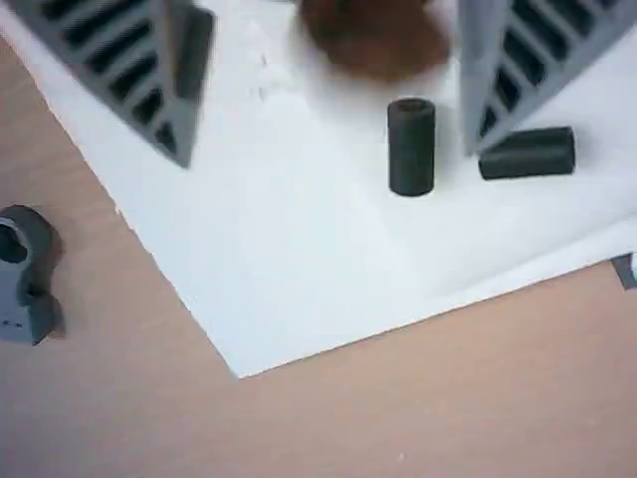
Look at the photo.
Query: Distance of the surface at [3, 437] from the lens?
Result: 25.8 centimetres
